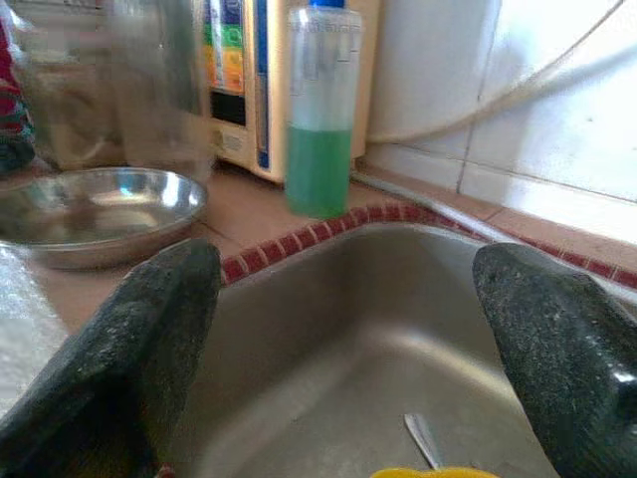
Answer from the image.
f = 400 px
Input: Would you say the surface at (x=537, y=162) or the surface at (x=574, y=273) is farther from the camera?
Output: surface at (x=537, y=162)
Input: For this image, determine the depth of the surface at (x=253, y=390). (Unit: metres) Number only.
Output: 0.341
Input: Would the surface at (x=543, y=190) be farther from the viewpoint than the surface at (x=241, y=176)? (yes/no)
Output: No.
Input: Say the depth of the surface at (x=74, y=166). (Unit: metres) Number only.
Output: 0.421
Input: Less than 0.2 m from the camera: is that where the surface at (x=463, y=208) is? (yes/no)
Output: No.
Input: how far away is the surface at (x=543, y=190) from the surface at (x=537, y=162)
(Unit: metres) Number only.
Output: 0.029
